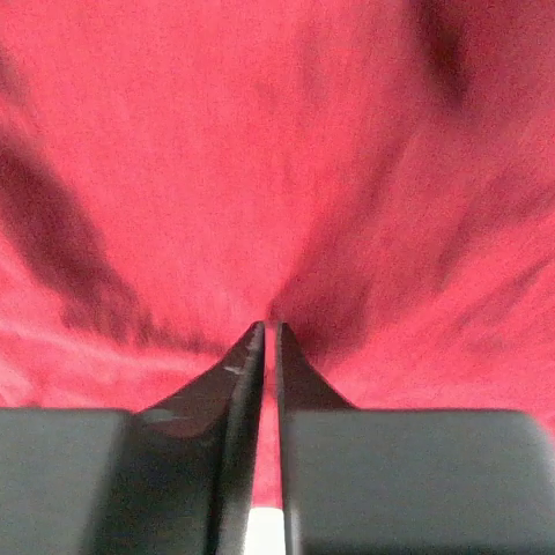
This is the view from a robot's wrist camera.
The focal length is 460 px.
Question: What distance along the pointing axis separates the jaws from the maroon t-shirt at 254,139 in cm?
Answer: 2.4 cm

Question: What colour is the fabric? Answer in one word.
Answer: Red

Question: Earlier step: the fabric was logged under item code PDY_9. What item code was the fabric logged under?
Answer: PDY_9

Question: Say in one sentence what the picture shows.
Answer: A close-up of wrinkled red fabric with the dark jaws of a gripper in front of it.

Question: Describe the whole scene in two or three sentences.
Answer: Red cloth with soft folds and shadows fills most of the view. Two dark gripper fingers reach in from the bottom edge, with their tips close together. A small patch of white shows between them at the very bottom.

